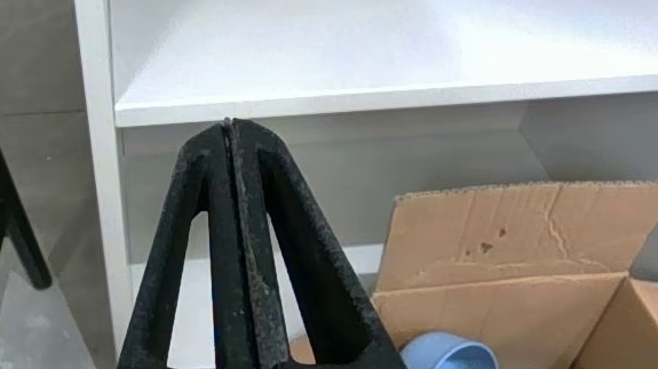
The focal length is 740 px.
pixel (x=31, y=208) minus pixel (x=339, y=56) depth: 46.0 centimeters
nearer item, pixel (x=478, y=218) vs pixel (x=161, y=42): pixel (x=161, y=42)
pixel (x=380, y=29) camera depth: 60.5 centimeters
deeper of pixel (x=459, y=139) and pixel (x=578, y=71): pixel (x=459, y=139)
Distance (pixel (x=459, y=139), pixel (x=578, y=71)): 44.7 centimeters
